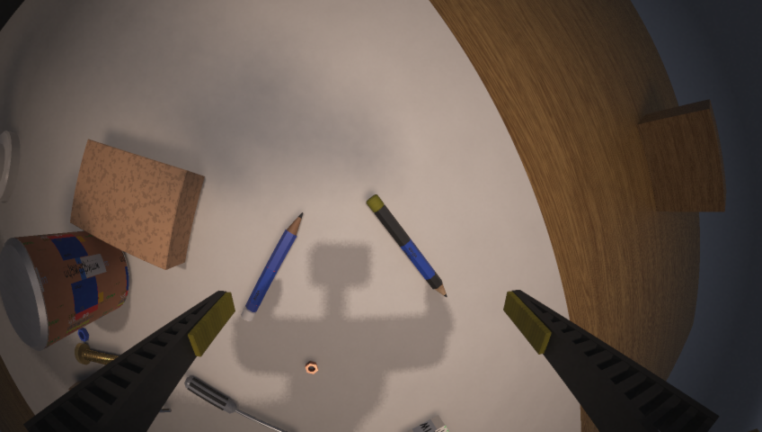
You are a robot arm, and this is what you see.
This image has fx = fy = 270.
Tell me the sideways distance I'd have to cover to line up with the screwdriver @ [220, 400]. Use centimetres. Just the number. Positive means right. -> -13.4
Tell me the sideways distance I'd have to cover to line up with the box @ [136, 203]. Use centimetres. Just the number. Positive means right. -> -16.6
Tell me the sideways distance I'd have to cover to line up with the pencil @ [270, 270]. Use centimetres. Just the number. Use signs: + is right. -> -7.3
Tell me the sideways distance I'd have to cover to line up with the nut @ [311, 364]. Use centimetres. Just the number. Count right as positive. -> -5.0
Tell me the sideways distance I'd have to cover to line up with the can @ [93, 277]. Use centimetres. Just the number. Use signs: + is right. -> -19.9
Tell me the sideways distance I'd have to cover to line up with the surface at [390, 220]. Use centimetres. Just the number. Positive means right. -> +1.6
